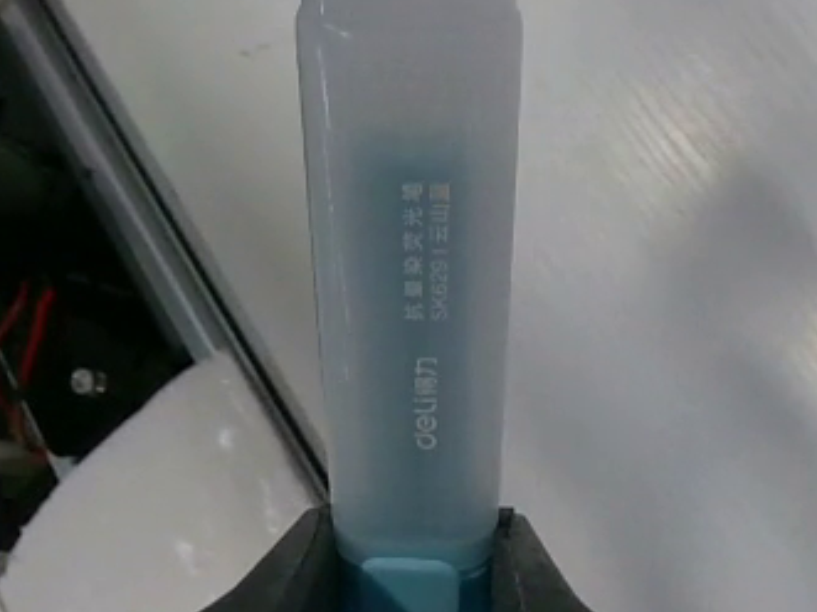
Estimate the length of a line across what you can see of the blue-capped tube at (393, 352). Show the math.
Physical size: about 2.2 cm
Edge pixels: (322, 352), (504, 352)
Size in pixels = 504 - 322 = 182 px
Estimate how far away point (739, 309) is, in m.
0.286
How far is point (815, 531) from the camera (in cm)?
27.2
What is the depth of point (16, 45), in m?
0.415
